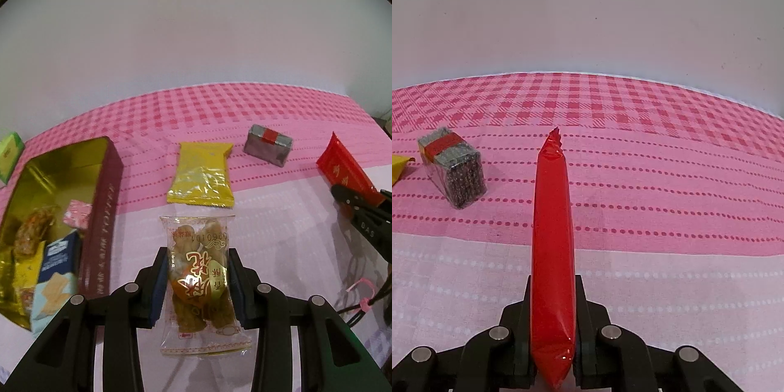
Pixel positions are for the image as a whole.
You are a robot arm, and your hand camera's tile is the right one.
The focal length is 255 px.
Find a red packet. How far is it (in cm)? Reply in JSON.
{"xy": [553, 252], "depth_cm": 8.5}
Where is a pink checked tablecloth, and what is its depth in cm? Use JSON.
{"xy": [680, 137], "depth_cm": 22.4}
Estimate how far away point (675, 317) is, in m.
0.116
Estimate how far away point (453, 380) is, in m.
0.063
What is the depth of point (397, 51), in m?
0.304
